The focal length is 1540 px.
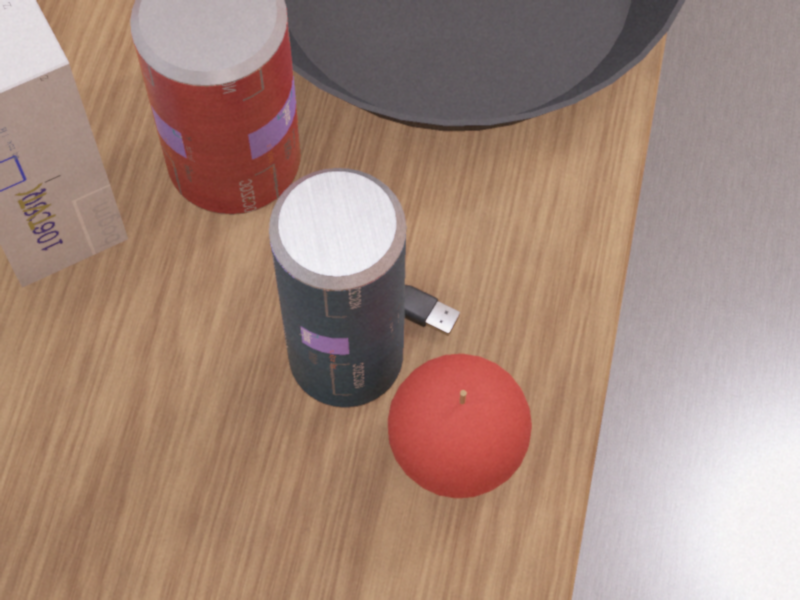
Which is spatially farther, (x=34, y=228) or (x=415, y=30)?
(x=415, y=30)

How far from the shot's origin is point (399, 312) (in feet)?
2.099

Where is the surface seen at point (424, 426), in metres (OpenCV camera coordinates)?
(0.010, 0.053, 0.641)

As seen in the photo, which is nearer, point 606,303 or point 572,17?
point 606,303

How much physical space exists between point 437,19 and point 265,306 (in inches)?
7.09

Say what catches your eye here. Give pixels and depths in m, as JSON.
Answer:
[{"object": "can", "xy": [221, 98], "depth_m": 0.645}]

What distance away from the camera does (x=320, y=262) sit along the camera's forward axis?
0.583 metres

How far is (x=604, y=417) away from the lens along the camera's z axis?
1.692 m

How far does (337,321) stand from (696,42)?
138.8 cm

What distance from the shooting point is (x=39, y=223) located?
0.686 m

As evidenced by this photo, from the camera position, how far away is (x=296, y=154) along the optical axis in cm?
73.4

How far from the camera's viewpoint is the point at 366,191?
1.955 feet

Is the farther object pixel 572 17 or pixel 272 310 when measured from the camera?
pixel 572 17

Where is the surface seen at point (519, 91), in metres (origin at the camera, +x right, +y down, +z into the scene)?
(0.060, -0.104, 0.769)

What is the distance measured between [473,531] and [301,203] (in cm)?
17.7

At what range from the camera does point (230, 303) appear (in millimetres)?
723

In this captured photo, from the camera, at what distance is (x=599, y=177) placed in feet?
2.470

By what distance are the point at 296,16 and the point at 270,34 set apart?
15.0 cm
